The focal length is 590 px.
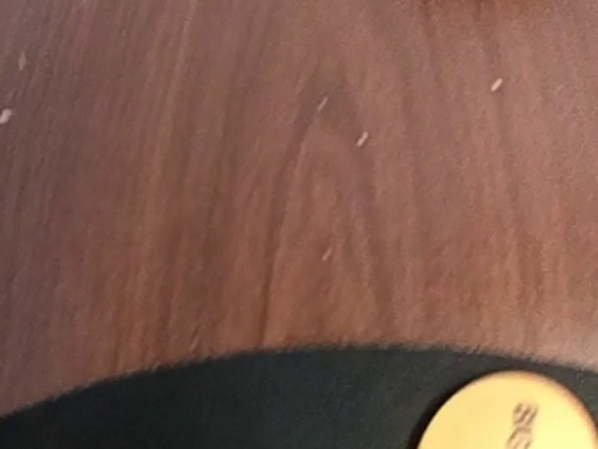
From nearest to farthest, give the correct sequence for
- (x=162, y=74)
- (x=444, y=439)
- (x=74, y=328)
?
(x=444, y=439) < (x=74, y=328) < (x=162, y=74)

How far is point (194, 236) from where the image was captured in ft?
0.53

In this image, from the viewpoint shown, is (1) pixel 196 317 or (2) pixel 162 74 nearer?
(1) pixel 196 317

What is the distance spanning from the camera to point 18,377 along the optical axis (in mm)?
150

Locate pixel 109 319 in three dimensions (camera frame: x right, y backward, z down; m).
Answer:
(-0.052, -0.155, 0.026)

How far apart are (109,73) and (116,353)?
3.71 inches

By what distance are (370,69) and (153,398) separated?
0.382 ft

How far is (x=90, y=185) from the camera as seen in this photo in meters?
0.17

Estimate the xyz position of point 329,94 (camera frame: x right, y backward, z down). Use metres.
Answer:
(0.010, -0.178, -0.040)

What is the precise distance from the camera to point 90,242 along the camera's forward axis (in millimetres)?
164

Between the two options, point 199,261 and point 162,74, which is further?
point 162,74

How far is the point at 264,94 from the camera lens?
0.590ft

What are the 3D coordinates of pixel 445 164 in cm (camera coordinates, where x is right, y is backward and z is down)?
(4.2, -16.7, -1.8)

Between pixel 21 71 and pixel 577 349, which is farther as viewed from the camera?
pixel 21 71

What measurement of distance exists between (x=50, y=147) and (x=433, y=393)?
137mm

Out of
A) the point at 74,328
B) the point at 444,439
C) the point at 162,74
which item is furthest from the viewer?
the point at 162,74

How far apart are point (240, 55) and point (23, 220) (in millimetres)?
86

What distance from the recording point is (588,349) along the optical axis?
0.476 ft

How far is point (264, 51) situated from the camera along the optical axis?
186 mm

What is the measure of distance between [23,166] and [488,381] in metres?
0.15

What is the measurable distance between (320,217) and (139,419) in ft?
0.24

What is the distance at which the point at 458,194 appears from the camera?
0.16m

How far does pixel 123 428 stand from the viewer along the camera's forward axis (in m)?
0.14
